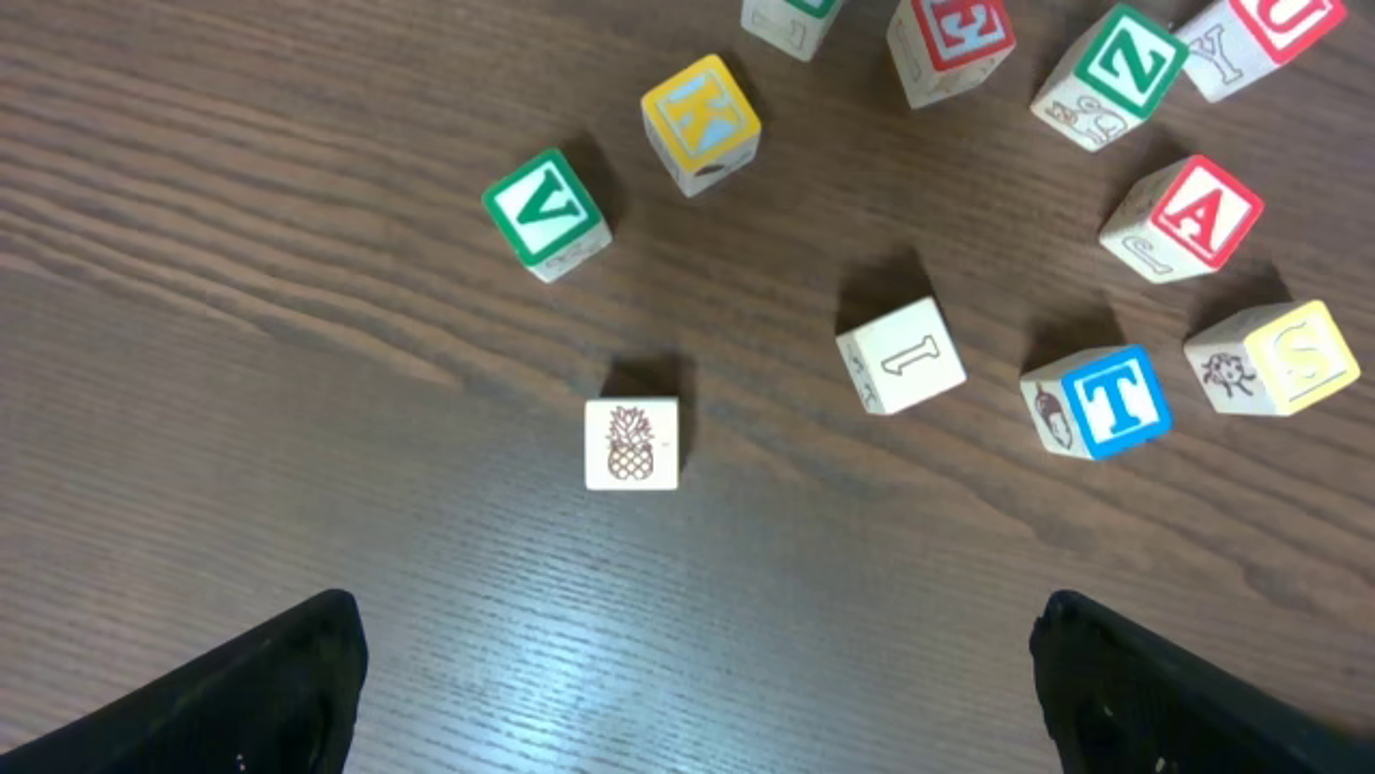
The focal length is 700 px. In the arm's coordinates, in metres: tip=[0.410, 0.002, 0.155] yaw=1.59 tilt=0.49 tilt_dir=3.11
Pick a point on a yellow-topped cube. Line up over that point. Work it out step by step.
Yellow-topped cube: at (703, 127)
Spot straight below the gripper: (678, 493)
Gap right in the picture ≈ 0.007 m
Gap up in the picture ≈ 0.124 m
Picture right, in the arm's axes = (cos(yaw), sin(yaw)) = (cos(1.59), sin(1.59)) = (-0.019, 1.000)
Picture up, in the arm's axes = (-sin(yaw), cos(yaw)) = (-1.000, -0.019)
Move = gap right × picture right + gap up × picture up = 0.007 × (-0.019, 1.000) + 0.124 × (-1.000, -0.019) = (-0.124, 0.005) m
Goal = tip + move = (0.410, 0.002) + (-0.124, 0.005) = (0.286, 0.007) m
Length of the move = √((-0.124)² + 0.005²) = 0.124 m
Lined up before the move (within 0.02 m)? 0.124 ≥ 0.02, so no
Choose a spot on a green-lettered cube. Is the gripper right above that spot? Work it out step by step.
Green-lettered cube: at (542, 207)
Spot straight below the gripper: (678, 493)
Gap right in the picture ≈ -0.046 m
Gap up in the picture ≈ 0.097 m
Picture right, in the arm's axes = (cos(yaw), sin(yaw)) = (cos(1.59), sin(1.59)) = (-0.019, 1.000)
Picture up, in the arm's axes = (-sin(yaw), cos(yaw)) = (-1.000, -0.019)
Move = gap right × picture right + gap up × picture up = -0.046 × (-0.019, 1.000) + 0.097 × (-1.000, -0.019) = (-0.096, -0.048) m
Goal = tip + move = (0.410, 0.002) + (-0.096, -0.048) = (0.314, -0.046) m
Length of the move = √((-0.096)² + (-0.048)²) = 0.107 m
Lined up (within 0.02 m)? 0.107 ≥ 0.02, so no
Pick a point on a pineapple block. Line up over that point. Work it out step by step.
Pineapple block: at (632, 422)
Spot straight below the gripper: (678, 493)
Gap right in the picture ≈ -0.015 m
Gap up in the picture ≈ 0.026 m
Picture right, in the arm's axes = (cos(yaw), sin(yaw)) = (cos(1.59), sin(1.59)) = (-0.019, 1.000)
Picture up, in the arm's axes = (-sin(yaw), cos(yaw)) = (-1.000, -0.019)
Move = gap right × picture right + gap up × picture up = -0.015 × (-0.019, 1.000) + 0.026 × (-1.000, -0.019) = (-0.026, -0.015) m
Goal = tip + move = (0.410, 0.002) + (-0.026, -0.015) = (0.384, -0.013) m
Length of the move = √((-0.026)² + (-0.015)²) = 0.030 m
Lined up before the move (within 0.02 m)? 0.030 ≥ 0.02, so no
